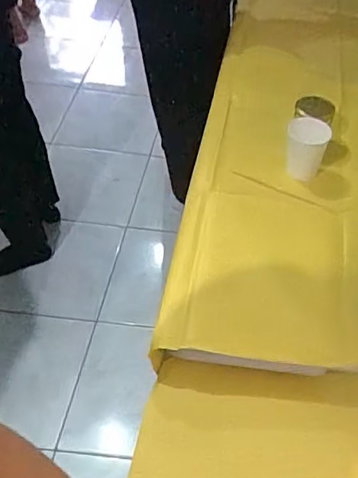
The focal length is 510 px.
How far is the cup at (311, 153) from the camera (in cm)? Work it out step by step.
Edges: (307, 116), (307, 181)
Physical size: about 11.5 cm
Size in the image = 181 - 116 = 65 px
Distance from the camera = focal length * physical size / size in the image = 510 * 11.5 / 65 = 90.2 cm
